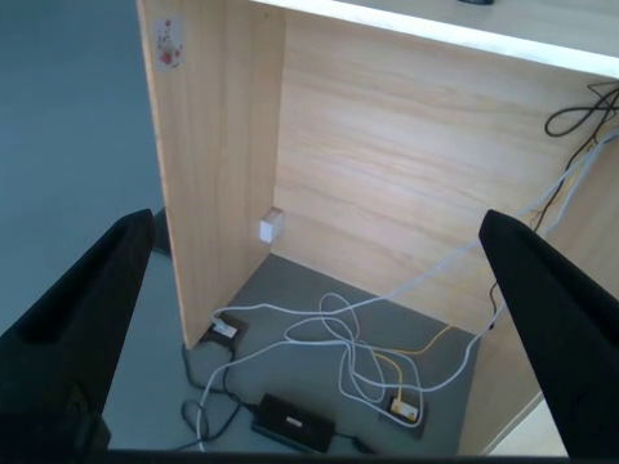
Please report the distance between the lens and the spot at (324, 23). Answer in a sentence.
The spot at (324, 23) is at a depth of 965 millimetres.

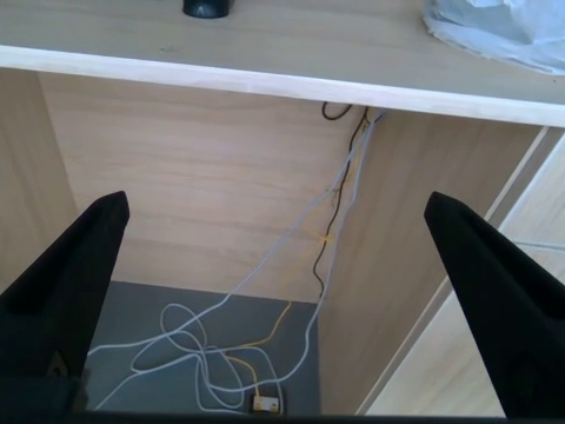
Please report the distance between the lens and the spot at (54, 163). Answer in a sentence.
The spot at (54, 163) is at a depth of 875 millimetres.

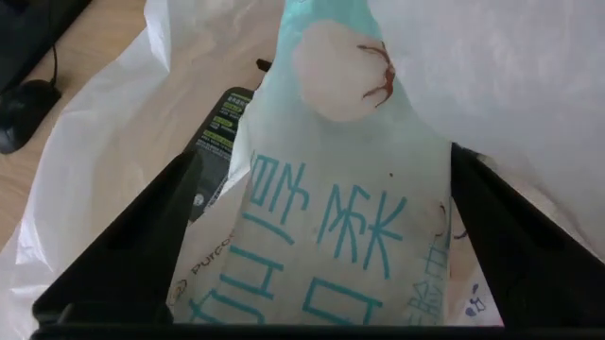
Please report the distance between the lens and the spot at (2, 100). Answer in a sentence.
The spot at (2, 100) is at a depth of 289 millimetres.

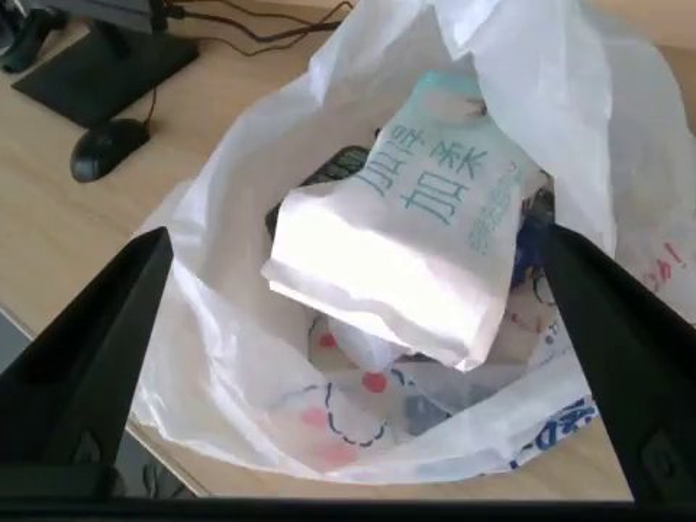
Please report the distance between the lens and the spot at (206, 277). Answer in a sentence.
The spot at (206, 277) is at a depth of 204 millimetres.

